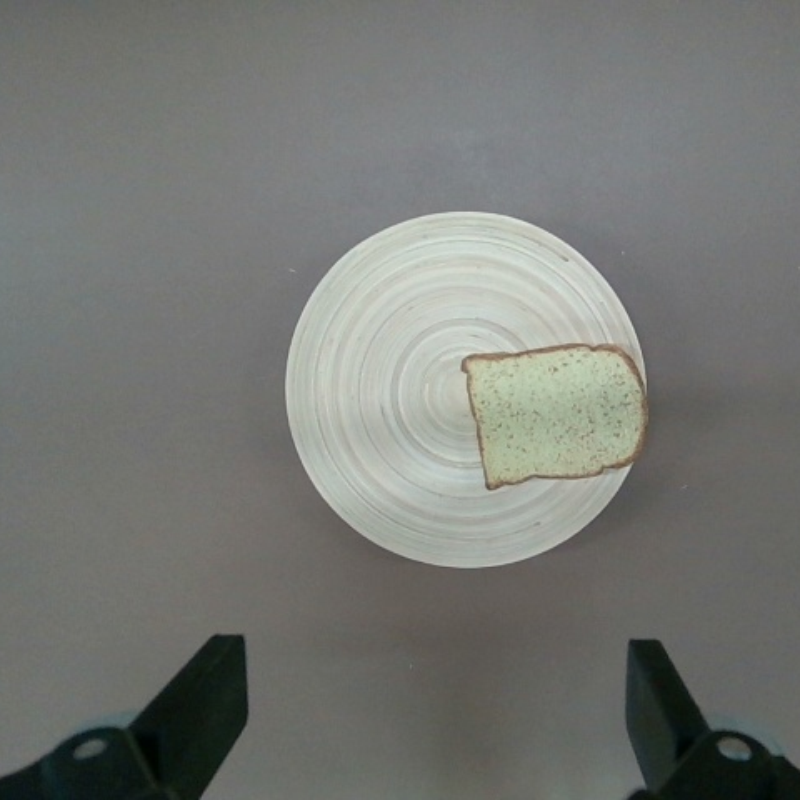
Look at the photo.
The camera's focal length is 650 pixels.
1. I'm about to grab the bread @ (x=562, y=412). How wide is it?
13.9 centimetres
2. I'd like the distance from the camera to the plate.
53.1 centimetres
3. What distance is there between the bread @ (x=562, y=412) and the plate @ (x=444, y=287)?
14.1 centimetres
